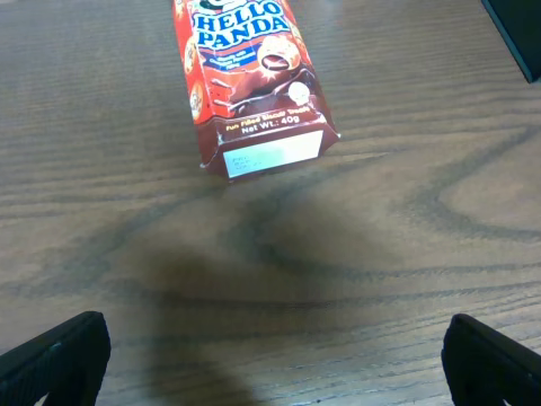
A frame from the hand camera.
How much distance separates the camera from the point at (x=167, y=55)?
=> 10.1in
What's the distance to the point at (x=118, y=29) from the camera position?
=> 10.4in
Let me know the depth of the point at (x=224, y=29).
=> 8.3in
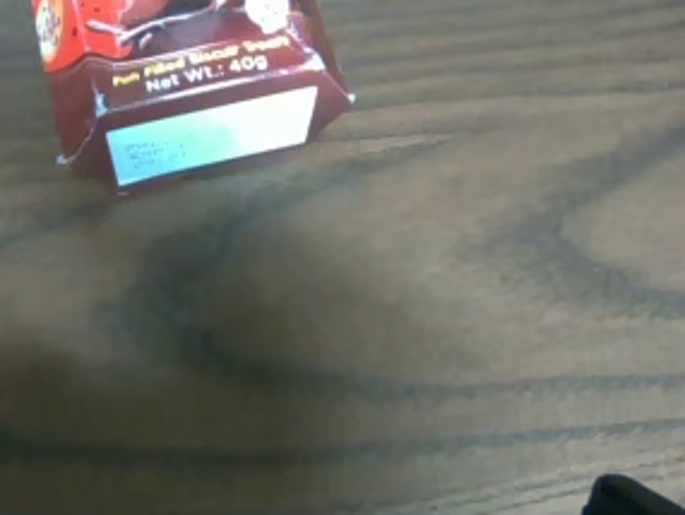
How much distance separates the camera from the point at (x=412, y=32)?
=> 9.9in
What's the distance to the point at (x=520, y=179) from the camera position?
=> 9.5in
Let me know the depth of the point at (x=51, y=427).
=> 7.5in
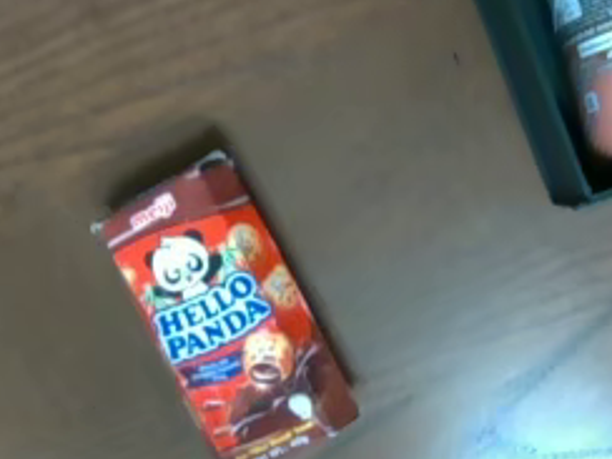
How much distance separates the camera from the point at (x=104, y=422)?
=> 17.7in
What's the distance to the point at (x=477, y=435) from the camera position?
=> 16.4in
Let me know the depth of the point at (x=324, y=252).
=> 16.8in
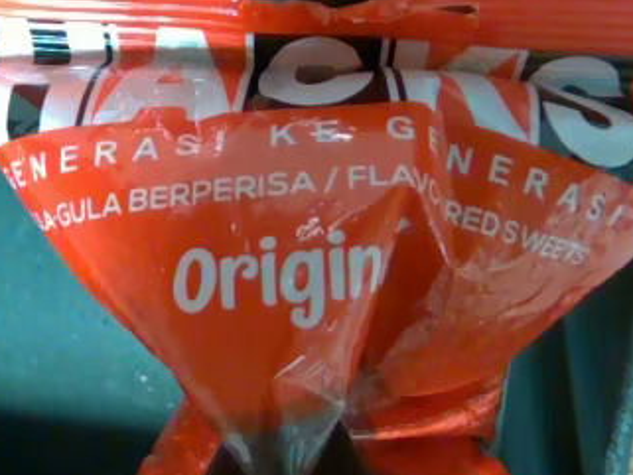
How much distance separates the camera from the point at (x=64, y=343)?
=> 7.8in
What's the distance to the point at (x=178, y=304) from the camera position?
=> 3.1in
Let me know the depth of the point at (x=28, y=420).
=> 8.2in
